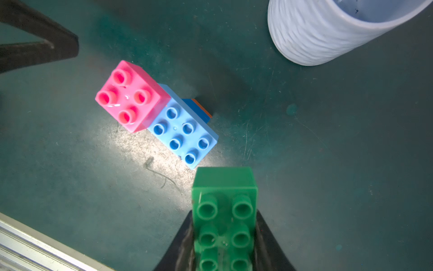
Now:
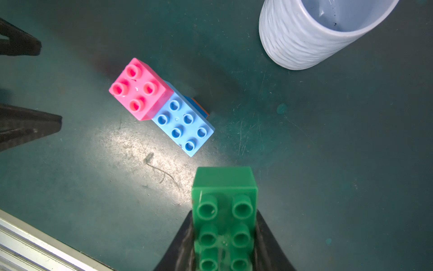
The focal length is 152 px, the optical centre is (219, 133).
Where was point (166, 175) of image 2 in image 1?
[167, 180]
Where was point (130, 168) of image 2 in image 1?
[130, 173]
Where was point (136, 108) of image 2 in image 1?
[127, 119]
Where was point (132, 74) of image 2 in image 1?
[121, 80]
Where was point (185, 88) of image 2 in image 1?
[185, 87]
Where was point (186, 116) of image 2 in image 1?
[185, 125]
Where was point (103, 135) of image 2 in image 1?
[100, 139]
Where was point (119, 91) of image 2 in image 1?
[106, 100]
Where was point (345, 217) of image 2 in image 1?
[357, 223]
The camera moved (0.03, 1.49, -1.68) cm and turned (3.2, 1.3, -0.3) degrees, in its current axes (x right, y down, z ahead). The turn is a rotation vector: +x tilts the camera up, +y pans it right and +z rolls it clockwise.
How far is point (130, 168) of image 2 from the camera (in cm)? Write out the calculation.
Match in image 1: (130, 173)
Lens distortion: small
Without the rotation = (130, 173) rotated by (-3.2, -1.3, 0.3) degrees = (124, 182)
Disparity in y = 182 - 168 = 14 px
Pixels from centre = 182 - 133 = 49 px
Depth = (focal length * move down - pixels from centre * move ahead) / disparity = (152 * 1.49 - 49 * (-1.68)) / 14 = (226.48 - (-82.32)) / 14 = 308.8 / 14 = 22.1 cm
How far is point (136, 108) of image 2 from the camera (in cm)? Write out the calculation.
Match in image 1: (127, 119)
Lens distortion: small
Without the rotation = (127, 119) rotated by (-3.2, -1.3, 0.3) degrees = (123, 127)
Disparity in y = 127 - 108 = 19 px
Pixels from centre = 127 - 133 = -6 px
Depth = (focal length * move down - pixels from centre * move ahead) / disparity = (152 * 1.49 - (-6) * (-1.68)) / 19 = (226.48 - 10.08) / 19 = 216.4 / 19 = 11.4 cm
